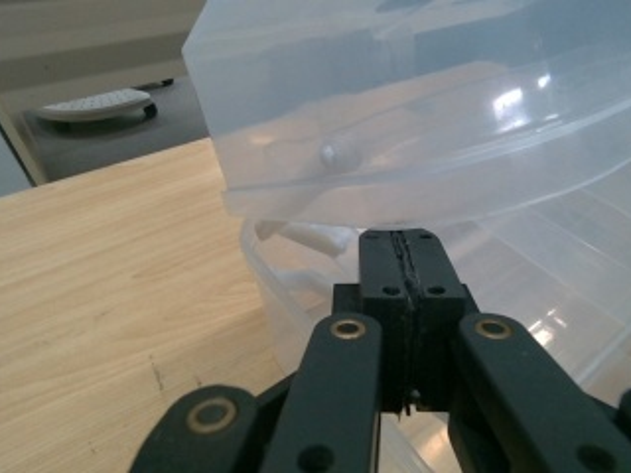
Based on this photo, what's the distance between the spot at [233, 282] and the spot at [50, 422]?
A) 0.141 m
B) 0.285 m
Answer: A)
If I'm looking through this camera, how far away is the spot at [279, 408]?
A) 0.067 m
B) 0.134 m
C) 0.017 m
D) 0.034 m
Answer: A)
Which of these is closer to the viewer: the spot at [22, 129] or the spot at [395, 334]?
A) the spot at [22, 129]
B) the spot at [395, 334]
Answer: B)
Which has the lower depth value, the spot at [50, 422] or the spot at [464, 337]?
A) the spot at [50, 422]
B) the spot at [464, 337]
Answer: B)
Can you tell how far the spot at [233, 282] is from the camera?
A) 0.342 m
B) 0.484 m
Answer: A)
